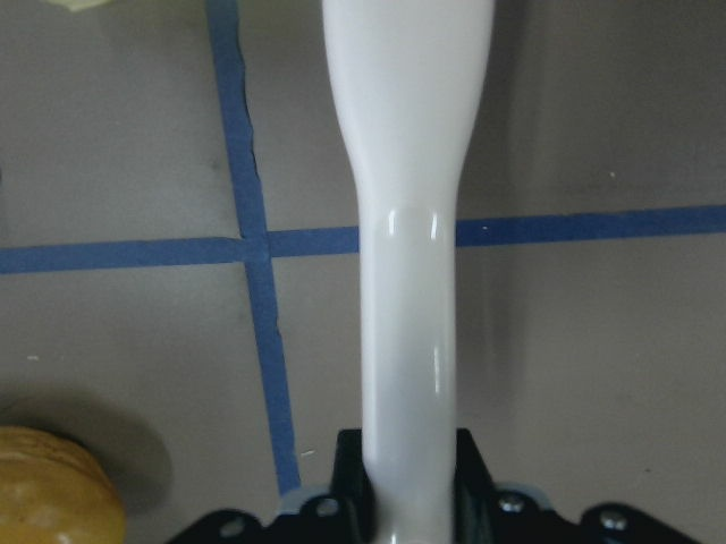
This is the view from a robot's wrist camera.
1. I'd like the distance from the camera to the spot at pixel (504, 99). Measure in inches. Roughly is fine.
7 inches
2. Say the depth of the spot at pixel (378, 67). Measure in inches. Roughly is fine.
5 inches
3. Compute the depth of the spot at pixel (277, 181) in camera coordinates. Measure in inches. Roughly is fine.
7 inches
